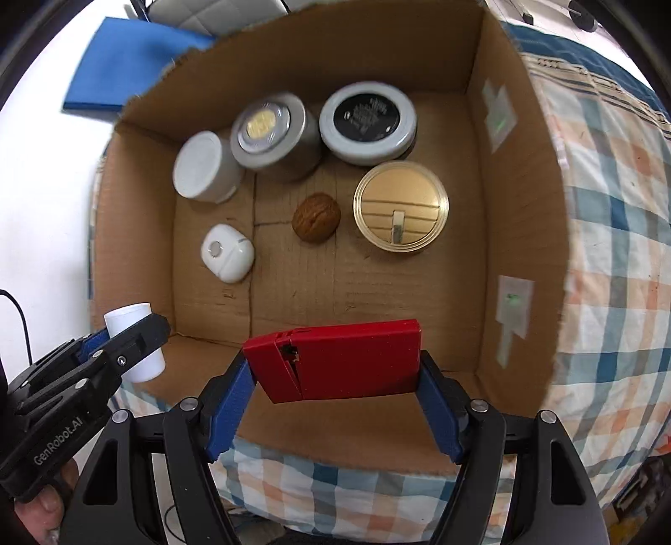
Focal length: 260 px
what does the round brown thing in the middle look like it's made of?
it looks like a walnut, so probably a hard natural shell.
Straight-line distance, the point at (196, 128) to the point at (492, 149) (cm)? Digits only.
29.0
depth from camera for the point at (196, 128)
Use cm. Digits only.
22.3
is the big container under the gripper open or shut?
open at the top
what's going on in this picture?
a black gripper with blue pads holds a red object over an open cardboard box with several round containers, a walnut and a small white gadget inside, while another gripper at the left holds a white cylinder.
